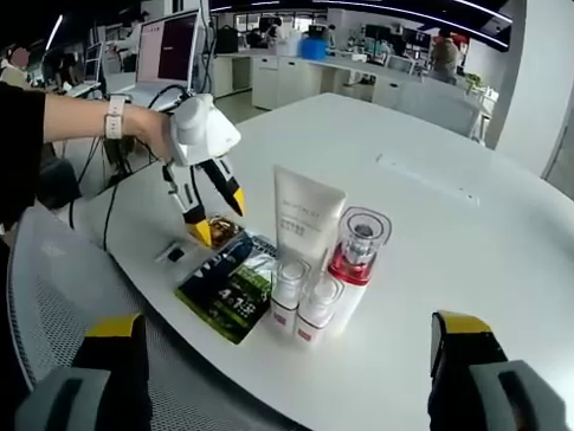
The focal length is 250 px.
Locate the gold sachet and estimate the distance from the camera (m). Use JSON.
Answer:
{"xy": [223, 231], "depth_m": 0.388}

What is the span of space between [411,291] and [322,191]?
0.238 meters

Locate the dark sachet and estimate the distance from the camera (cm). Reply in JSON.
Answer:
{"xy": [230, 284], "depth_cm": 31.1}

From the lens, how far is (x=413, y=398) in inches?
7.71

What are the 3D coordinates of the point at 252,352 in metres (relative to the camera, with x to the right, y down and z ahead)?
(-0.038, 0.152, 0.246)

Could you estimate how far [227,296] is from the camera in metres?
0.298

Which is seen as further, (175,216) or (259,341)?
(175,216)

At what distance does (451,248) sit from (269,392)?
372mm

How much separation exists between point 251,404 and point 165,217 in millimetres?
333

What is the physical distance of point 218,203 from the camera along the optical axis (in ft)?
1.453

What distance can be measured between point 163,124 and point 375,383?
1.256ft

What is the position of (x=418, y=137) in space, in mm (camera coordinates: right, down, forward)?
(462, -269, 762)

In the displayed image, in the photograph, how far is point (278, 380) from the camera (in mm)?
222

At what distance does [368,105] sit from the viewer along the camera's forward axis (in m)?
1.019

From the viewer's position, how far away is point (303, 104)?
937 mm

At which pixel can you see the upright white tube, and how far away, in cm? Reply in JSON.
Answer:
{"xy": [307, 219], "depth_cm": 19.1}

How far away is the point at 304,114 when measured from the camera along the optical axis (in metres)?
0.846

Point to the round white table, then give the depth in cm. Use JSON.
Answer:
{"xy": [481, 278], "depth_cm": 31.8}

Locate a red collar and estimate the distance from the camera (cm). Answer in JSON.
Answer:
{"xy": [360, 255], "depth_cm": 17.9}

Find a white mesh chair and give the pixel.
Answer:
(66,314)

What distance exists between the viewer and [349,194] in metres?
0.480

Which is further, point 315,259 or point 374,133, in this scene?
point 374,133

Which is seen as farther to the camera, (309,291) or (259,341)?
(259,341)
